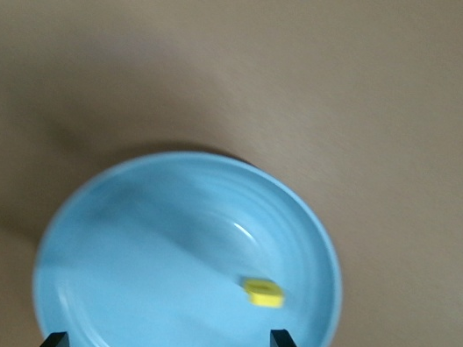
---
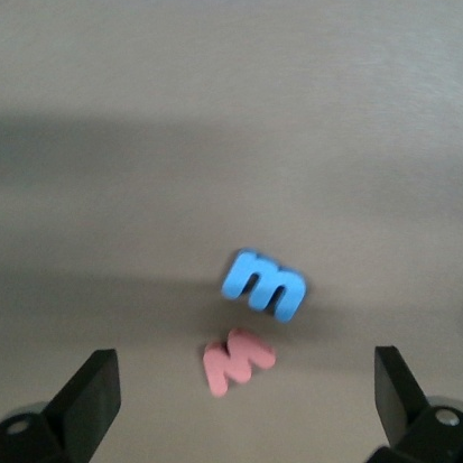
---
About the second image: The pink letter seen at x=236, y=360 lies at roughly 211 millimeters from the camera.
